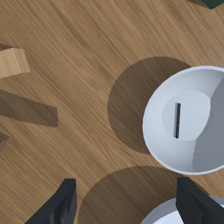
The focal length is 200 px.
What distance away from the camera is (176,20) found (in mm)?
221

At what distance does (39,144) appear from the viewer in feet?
0.84

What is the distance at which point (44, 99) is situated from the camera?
243mm

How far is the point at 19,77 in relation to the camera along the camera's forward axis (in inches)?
9.36

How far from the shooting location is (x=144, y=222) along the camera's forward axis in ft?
0.74

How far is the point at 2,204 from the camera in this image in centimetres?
27.9

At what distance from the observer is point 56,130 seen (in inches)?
9.94

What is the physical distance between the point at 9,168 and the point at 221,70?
0.28 m

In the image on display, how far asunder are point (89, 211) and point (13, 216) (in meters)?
0.11

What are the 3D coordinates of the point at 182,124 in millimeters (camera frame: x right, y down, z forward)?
(86, 15, 244)

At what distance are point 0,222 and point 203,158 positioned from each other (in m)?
0.29

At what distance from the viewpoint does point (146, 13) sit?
0.719ft

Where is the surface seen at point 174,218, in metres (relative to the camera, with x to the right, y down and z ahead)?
(0.088, 0.148, 0.276)

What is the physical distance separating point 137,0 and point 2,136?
0.731 ft
